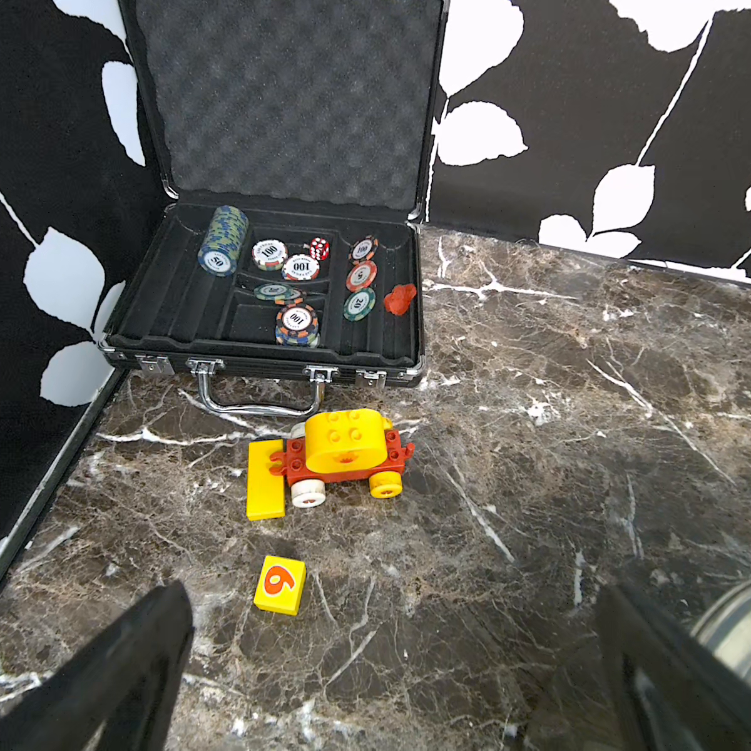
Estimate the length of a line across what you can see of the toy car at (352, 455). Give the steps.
Real size ≈ 13.8 cm
Endpoints: (248, 470), (414, 447)
Size in pixels = √((414 − 248)² + (470 − 447)²) = 168 px
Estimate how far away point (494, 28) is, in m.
0.42
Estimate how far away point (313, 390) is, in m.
0.41
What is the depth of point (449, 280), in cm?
51.1
